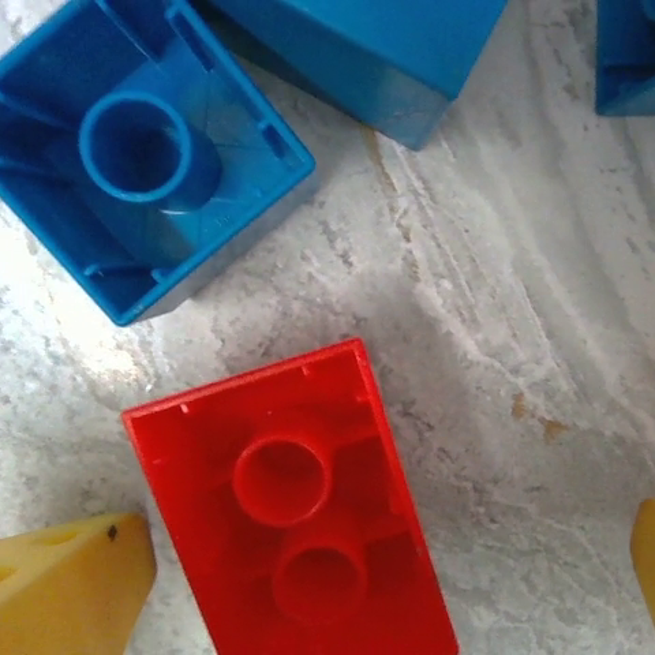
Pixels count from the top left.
If you average the pixel positions of the upside-down blue brick located at <130, 150> and the upside-down red brick located at <294, 513>, is the result to the left or right of the upside-down blue brick located at <130, 150>?
=> Right.
Suppose a hand passes sideways just in front of the lens, blocking the upside-down blue brick located at <130, 150> earlier than the upside-down red brick located at <294, 513>. From which side, right or left, did it enter?
=> Left.
